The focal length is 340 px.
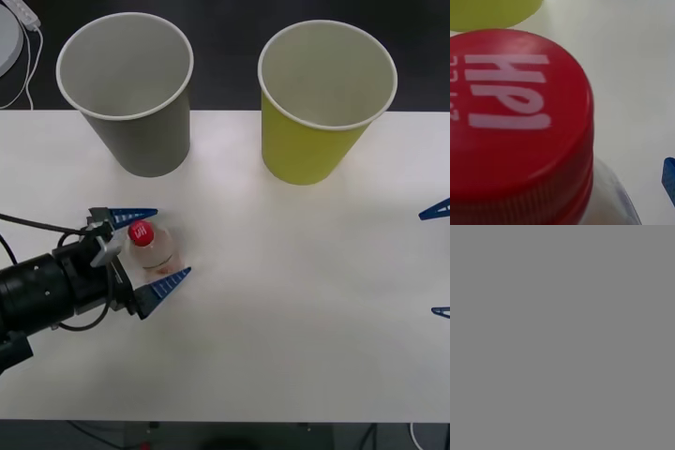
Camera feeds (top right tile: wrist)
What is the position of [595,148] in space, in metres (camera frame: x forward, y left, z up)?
(0.291, -0.027, -0.029)

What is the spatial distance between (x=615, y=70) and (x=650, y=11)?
11.6 cm

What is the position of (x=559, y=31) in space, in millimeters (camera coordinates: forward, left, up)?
(387, 4, 94)

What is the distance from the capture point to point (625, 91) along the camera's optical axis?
33.2cm

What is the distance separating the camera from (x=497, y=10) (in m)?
0.36

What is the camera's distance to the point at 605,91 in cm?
33.1

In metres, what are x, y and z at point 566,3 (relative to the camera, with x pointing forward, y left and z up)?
(0.423, -0.005, 0.140)

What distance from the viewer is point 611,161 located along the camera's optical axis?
0.28 meters

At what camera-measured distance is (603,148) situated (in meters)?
0.29

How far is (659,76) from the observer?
0.34 metres

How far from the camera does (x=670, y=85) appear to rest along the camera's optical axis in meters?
0.34

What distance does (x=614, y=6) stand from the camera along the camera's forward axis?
419 mm

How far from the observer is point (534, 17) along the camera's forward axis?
40.2 centimetres
